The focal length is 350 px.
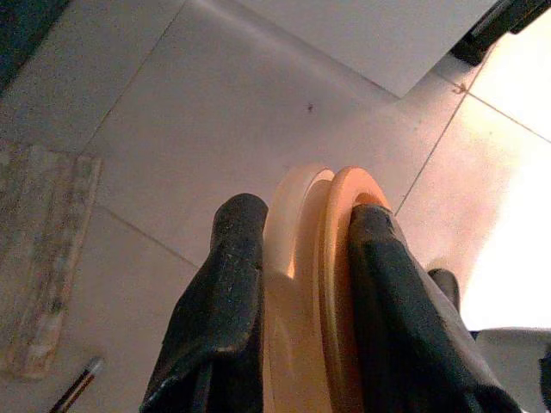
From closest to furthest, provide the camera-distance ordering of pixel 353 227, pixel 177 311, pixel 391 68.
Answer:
pixel 177 311, pixel 353 227, pixel 391 68

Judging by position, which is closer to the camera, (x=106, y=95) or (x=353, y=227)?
(x=353, y=227)

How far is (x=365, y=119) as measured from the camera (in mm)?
687

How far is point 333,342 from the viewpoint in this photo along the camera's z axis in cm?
6.7

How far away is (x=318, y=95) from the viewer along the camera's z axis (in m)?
0.69

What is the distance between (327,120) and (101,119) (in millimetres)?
456

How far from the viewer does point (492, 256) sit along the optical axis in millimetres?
662

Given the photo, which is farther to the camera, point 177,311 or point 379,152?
point 379,152

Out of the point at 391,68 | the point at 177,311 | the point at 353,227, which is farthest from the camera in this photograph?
the point at 391,68

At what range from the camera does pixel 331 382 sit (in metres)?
0.07

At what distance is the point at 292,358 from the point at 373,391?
17mm

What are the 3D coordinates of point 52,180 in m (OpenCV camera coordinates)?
(-0.444, -0.051, 0.688)

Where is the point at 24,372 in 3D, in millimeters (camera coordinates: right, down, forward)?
(-464, 304, 640)

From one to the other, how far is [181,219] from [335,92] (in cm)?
39.2

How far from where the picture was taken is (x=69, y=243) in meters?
0.67

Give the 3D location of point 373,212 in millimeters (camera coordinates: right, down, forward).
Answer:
(24, 2, 88)

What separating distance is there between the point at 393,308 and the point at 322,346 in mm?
17

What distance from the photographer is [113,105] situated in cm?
71.4

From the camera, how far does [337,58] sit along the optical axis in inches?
27.44

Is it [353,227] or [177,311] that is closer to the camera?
[177,311]

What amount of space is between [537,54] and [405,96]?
29.2cm

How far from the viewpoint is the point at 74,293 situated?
2.181 ft

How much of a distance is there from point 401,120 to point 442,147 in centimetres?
9.6
